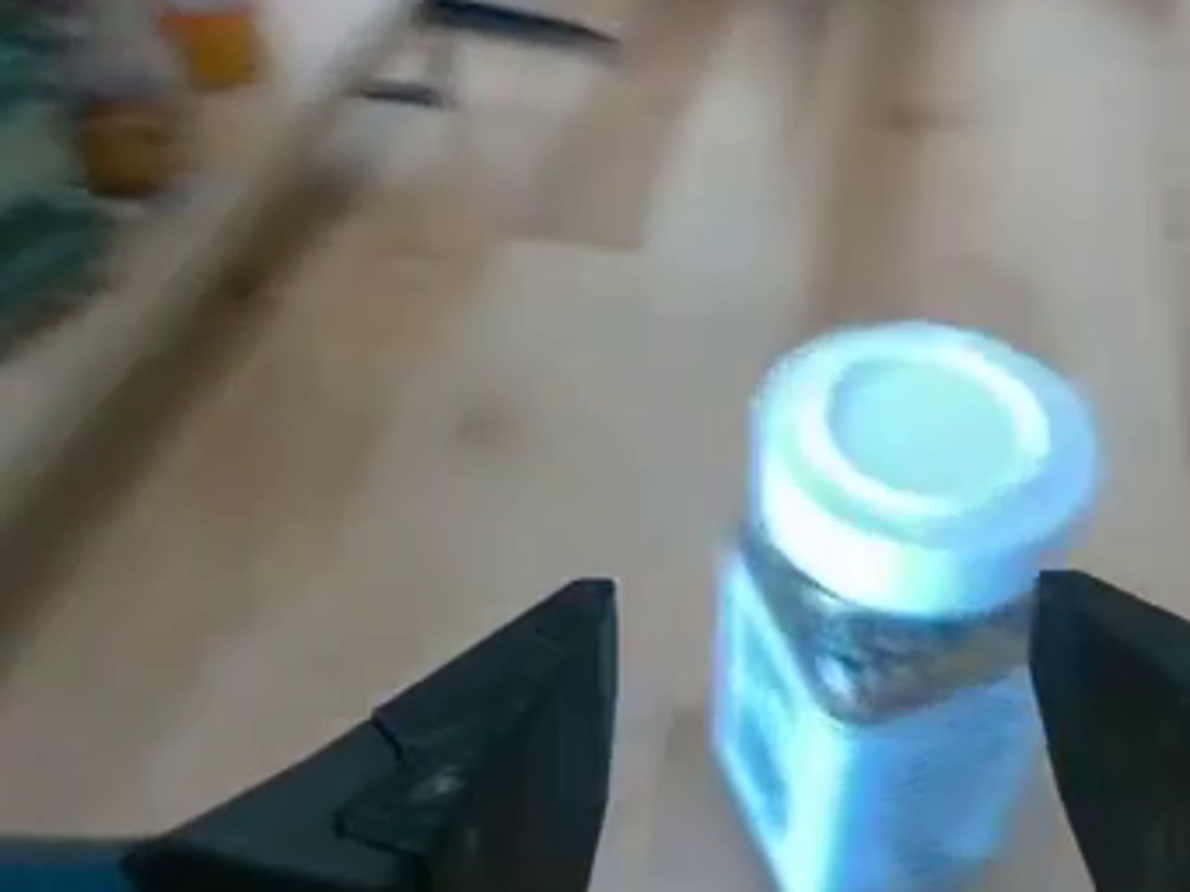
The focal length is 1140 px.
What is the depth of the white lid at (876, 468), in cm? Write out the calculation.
True size ≈ 4.4 cm
Edges: (757, 468), (1097, 468)
Size in pixels = 1097 - 757 = 340 px
Depth = focal length × true size / size in pixels = 1140 × 4.4 / 340 = 14.8 cm
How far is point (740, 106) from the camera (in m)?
0.43
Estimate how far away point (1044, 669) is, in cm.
10.3
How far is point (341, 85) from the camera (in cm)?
35.8
